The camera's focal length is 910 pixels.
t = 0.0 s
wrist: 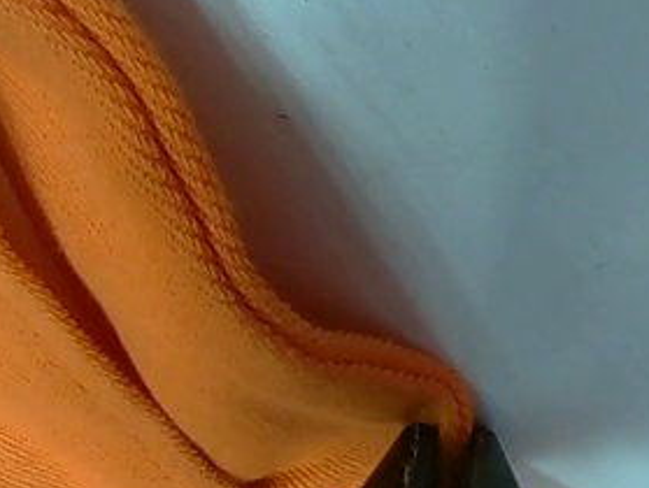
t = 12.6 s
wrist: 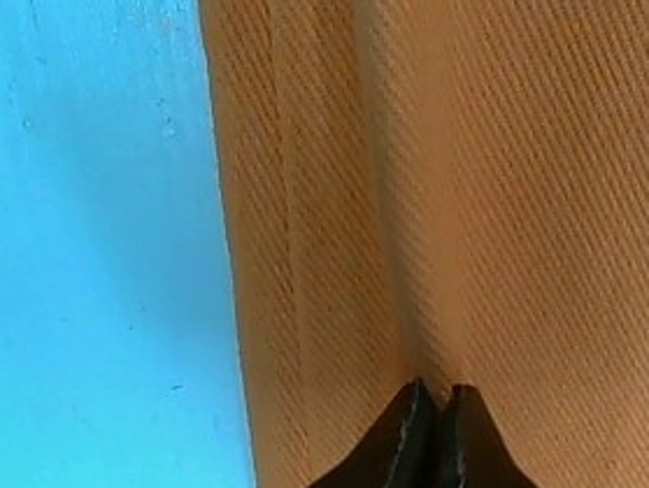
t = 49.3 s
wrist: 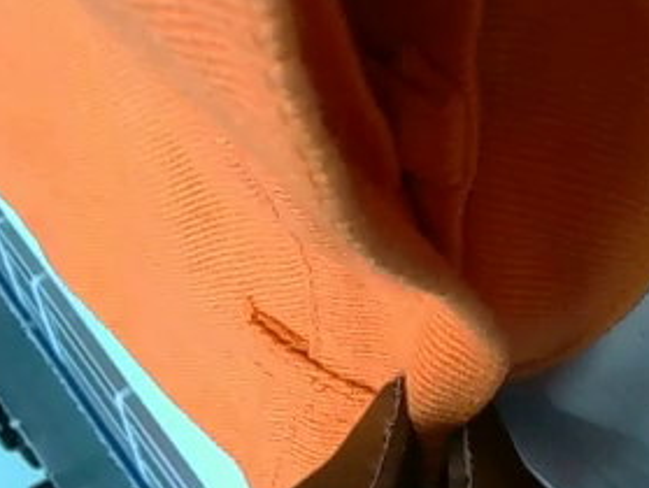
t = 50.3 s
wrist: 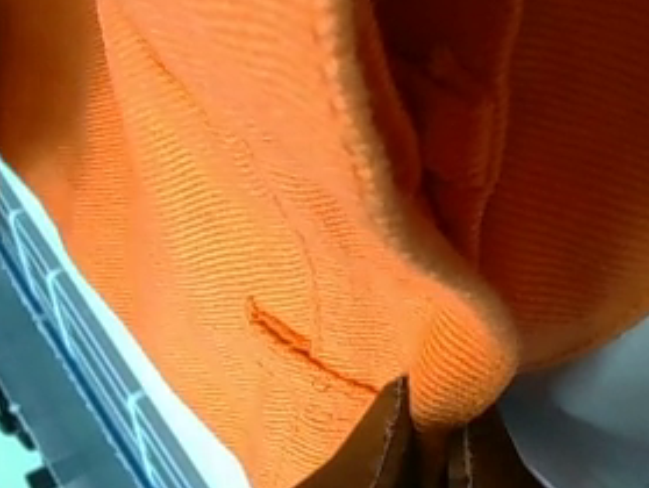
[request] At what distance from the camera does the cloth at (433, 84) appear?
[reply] about 3.9 inches
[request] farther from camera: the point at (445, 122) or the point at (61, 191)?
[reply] the point at (61, 191)
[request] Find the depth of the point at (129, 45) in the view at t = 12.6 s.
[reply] about 5.5 inches
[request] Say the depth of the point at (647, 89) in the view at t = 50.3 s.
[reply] about 3.4 inches
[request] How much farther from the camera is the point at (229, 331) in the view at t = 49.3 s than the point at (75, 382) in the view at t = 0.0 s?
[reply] 2.8 inches
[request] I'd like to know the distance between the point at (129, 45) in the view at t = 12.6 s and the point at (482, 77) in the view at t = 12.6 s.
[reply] about 2.0 inches
